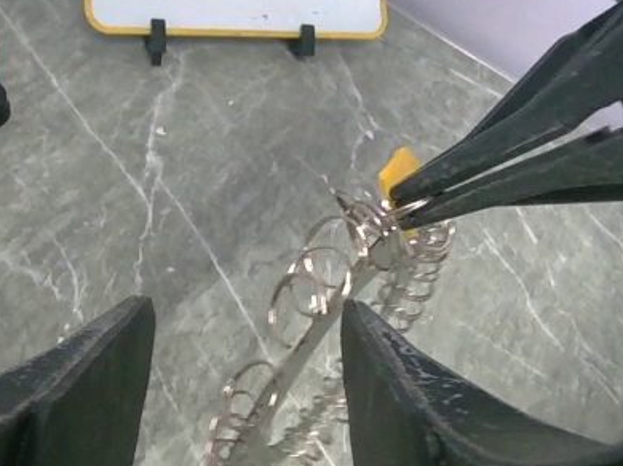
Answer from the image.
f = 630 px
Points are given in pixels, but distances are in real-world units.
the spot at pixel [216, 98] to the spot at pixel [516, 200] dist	18.0 in
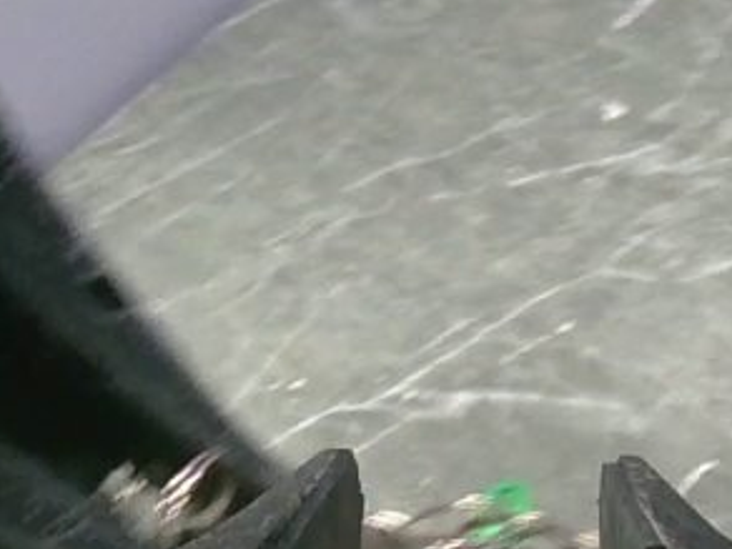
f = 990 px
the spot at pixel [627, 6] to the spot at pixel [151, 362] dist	17.5 in
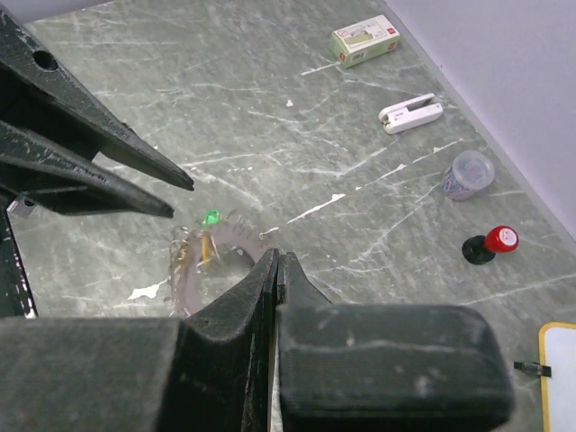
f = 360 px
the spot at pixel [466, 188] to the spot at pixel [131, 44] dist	23.1 in
